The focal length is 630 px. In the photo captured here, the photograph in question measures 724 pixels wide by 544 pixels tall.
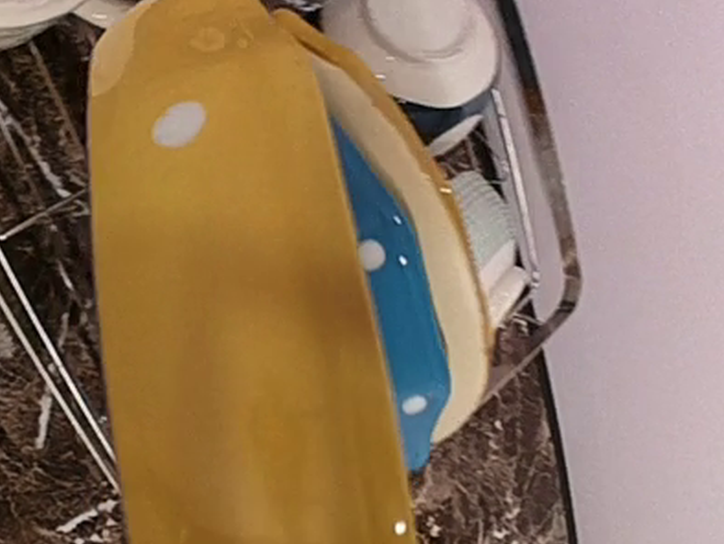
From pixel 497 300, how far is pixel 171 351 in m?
0.298

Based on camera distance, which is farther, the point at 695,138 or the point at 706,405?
the point at 706,405

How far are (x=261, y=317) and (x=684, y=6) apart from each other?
1.261 feet

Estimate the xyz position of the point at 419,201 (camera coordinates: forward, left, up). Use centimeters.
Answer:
(17.5, -1.6, 2.0)

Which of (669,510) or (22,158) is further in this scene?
(669,510)

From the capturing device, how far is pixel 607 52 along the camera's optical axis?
1.298 ft

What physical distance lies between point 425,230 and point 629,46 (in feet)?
0.970

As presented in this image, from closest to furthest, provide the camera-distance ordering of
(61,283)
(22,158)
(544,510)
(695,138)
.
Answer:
1. (22,158)
2. (61,283)
3. (695,138)
4. (544,510)

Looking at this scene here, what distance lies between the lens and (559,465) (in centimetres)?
65.6

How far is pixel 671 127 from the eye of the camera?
39.1 cm

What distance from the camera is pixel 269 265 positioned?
69 millimetres

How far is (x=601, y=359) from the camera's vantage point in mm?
557

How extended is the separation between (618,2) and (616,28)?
0.72 inches

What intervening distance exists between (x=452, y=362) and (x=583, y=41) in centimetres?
30.7

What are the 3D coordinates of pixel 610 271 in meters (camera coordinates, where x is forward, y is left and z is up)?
(0.497, -0.207, 0.003)

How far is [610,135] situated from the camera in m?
0.430

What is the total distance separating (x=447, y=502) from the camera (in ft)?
1.722

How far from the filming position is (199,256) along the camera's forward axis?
70 millimetres

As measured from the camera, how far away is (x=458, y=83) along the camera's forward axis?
0.299 metres

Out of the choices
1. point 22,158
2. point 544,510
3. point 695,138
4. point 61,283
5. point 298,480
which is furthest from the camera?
point 544,510

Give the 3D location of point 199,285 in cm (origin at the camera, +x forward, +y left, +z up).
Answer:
(6.9, 1.8, -0.1)

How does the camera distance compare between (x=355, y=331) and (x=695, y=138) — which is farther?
(x=695, y=138)

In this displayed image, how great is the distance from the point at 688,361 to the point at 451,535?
0.260 metres
